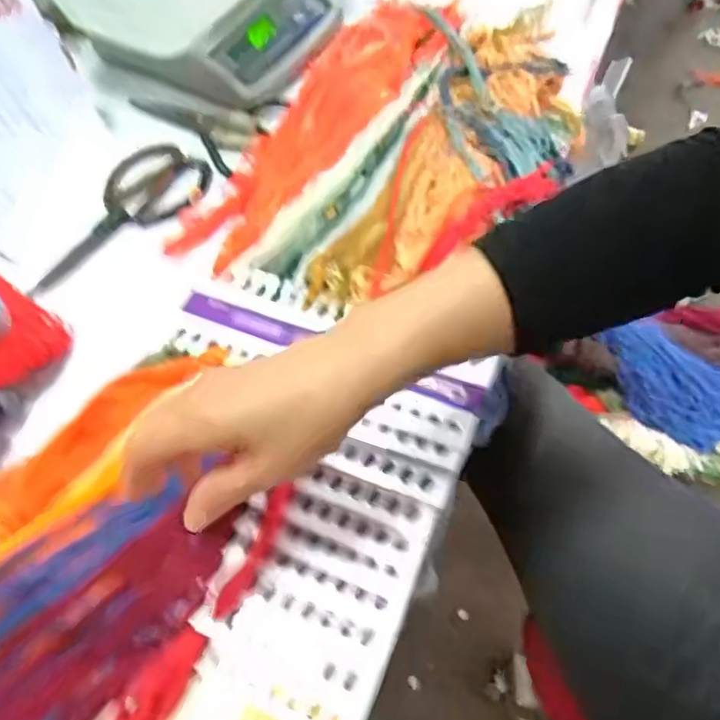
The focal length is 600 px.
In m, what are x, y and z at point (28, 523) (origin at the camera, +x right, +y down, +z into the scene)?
(-0.219, 0.108, 0.388)

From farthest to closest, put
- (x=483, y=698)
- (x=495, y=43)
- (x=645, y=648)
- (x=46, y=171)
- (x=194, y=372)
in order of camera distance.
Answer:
(x=483, y=698) > (x=495, y=43) > (x=46, y=171) > (x=645, y=648) > (x=194, y=372)

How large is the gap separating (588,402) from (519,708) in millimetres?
489

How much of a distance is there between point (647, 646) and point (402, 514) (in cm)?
26.4

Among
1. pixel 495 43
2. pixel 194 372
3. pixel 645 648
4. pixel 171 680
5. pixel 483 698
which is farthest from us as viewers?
pixel 483 698

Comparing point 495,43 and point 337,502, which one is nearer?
point 337,502

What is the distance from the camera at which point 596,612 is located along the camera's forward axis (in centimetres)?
53.4

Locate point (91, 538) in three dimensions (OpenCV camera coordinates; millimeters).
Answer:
(-176, 117, 386)

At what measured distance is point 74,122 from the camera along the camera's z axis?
1.971ft

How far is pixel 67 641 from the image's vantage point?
368 mm

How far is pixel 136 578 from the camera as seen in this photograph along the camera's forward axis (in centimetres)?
38.5

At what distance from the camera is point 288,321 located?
0.464 metres

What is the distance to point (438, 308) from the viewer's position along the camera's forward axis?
275 mm

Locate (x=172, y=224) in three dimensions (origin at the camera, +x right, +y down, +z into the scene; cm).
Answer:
(-17.5, -12.7, 55.9)

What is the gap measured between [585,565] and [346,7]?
78.1 centimetres

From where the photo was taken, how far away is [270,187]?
537 mm

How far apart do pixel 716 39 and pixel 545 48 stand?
159.8 centimetres

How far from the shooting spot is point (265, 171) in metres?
0.552

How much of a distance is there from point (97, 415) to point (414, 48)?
50.0cm

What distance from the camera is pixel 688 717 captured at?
16.58 inches

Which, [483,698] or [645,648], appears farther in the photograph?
[483,698]

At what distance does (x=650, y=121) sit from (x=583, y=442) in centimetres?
131.8

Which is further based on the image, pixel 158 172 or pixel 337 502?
pixel 158 172
